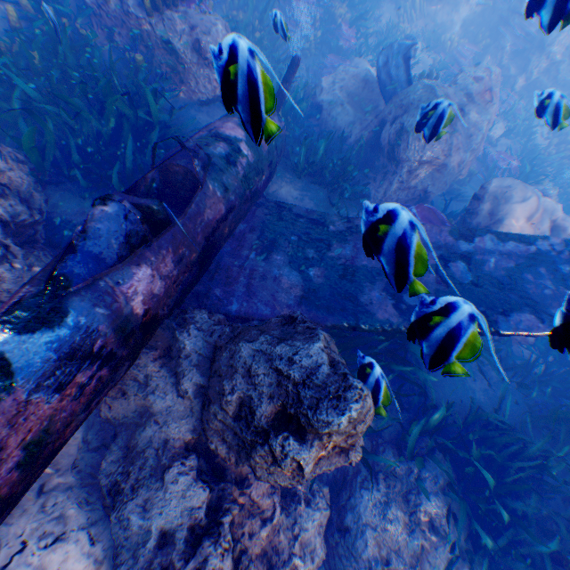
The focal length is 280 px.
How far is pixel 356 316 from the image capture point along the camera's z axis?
4.09 m

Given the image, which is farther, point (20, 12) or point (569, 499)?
point (20, 12)

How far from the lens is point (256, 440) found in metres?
2.38

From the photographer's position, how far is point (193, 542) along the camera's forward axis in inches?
97.9

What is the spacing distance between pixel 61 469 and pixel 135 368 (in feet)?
4.00

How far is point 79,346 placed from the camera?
2184 mm

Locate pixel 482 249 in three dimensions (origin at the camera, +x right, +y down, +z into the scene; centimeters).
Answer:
(329, -59, 476)

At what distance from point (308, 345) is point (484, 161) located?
1159 cm

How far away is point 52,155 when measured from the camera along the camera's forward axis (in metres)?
4.23

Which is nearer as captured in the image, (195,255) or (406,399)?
(195,255)

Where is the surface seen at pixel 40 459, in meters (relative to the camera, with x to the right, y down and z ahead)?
(-1.78, 1.27, 2.08)

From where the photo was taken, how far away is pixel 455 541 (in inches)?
166

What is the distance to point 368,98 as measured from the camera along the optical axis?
28.3 ft

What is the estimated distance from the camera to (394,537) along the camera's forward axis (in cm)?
402

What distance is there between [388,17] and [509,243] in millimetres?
12476

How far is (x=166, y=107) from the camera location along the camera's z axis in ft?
19.7

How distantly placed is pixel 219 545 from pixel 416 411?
151 inches

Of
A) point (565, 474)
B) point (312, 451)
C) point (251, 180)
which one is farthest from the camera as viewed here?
point (565, 474)

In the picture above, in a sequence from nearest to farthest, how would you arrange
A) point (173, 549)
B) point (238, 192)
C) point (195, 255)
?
point (173, 549)
point (195, 255)
point (238, 192)

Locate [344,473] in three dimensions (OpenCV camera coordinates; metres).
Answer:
(0.93, 2.96, 4.48)

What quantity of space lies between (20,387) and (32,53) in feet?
19.0

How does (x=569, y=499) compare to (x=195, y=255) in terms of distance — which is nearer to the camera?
(x=195, y=255)

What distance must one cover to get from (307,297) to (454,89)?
7.64 metres
